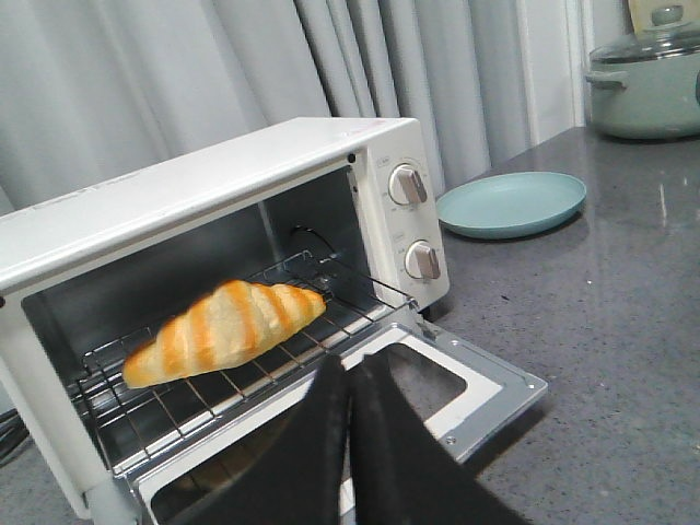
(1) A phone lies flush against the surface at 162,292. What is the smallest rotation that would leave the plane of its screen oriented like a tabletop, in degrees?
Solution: 88
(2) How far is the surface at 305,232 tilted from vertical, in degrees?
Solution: 0
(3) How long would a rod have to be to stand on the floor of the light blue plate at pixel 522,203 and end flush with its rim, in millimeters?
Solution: 21
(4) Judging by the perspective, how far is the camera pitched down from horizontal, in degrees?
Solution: 24
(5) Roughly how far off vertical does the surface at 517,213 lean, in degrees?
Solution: 90
